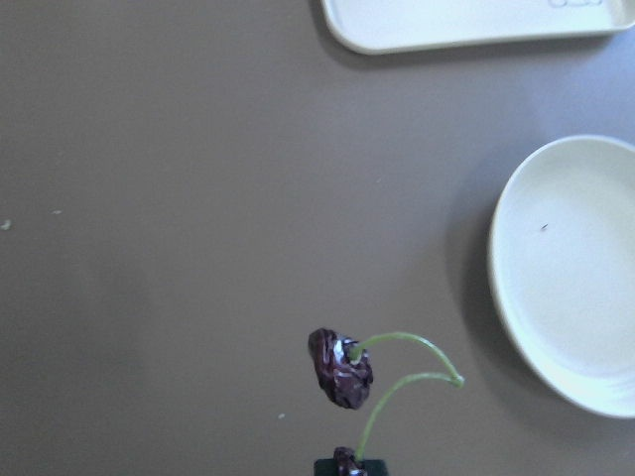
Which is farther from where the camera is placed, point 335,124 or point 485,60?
point 485,60

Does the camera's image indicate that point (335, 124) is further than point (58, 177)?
Yes

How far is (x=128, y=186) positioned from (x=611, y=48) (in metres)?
0.422

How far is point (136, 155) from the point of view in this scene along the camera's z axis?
300 mm

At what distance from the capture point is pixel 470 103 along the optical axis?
0.363m

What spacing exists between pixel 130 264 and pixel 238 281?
0.217ft

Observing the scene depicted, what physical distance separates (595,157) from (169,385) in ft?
1.149

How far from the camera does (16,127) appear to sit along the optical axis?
0.289m

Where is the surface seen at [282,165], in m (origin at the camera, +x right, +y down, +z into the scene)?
(-0.025, -0.052, 0.319)

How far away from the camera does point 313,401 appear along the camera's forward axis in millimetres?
285

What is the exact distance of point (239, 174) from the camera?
0.311 m

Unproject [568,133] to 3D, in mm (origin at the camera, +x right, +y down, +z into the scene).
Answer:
(204, -88, 375)

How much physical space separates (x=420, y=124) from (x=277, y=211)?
131mm

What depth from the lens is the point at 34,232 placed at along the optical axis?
27.6 cm

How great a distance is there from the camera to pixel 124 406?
0.264m

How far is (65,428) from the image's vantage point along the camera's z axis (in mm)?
255

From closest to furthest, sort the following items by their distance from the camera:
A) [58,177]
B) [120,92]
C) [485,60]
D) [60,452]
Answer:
[60,452] < [58,177] < [120,92] < [485,60]

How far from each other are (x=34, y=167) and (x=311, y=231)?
0.178m

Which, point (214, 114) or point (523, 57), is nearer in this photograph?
point (214, 114)

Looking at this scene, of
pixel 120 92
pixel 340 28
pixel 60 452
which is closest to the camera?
pixel 60 452

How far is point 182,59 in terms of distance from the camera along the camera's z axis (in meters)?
0.323

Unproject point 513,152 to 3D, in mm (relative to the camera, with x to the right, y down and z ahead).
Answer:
(152, -69, 359)

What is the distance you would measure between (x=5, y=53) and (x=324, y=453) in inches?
12.91
